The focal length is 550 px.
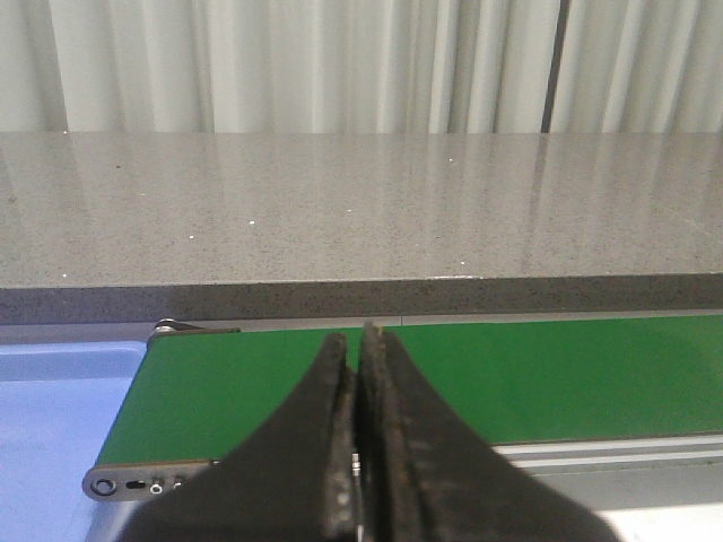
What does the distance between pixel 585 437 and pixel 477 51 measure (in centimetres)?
90.5

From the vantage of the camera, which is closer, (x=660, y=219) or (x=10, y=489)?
(x=10, y=489)

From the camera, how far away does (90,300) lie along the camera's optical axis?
529 millimetres

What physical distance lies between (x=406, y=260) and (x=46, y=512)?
374 mm

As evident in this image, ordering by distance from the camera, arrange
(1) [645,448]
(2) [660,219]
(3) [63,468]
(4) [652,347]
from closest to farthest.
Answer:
(1) [645,448]
(3) [63,468]
(4) [652,347]
(2) [660,219]

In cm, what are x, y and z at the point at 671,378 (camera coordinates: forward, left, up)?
(44.8, -24.8, -10.7)

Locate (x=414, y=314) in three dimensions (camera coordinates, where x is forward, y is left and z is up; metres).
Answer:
(0.563, -0.052, -0.070)

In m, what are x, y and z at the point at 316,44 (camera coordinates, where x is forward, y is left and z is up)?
(1.066, 0.087, 0.386)

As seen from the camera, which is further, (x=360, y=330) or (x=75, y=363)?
(x=75, y=363)

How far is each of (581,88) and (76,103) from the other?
3.326ft

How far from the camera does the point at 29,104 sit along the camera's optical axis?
1083mm

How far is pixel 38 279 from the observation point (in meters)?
0.533

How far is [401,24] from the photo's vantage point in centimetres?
107.6

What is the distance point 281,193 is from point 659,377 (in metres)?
0.515

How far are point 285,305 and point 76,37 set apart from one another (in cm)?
79.1

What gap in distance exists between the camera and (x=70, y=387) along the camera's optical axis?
53.2 cm

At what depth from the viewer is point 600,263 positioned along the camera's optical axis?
58.7 cm

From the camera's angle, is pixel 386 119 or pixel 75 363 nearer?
pixel 75 363

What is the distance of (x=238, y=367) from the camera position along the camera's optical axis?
45.1cm

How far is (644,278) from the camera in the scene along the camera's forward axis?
0.567m

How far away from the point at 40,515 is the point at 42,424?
0.347 ft

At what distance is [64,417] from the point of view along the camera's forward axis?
49.4 cm

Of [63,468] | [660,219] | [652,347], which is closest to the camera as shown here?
[63,468]
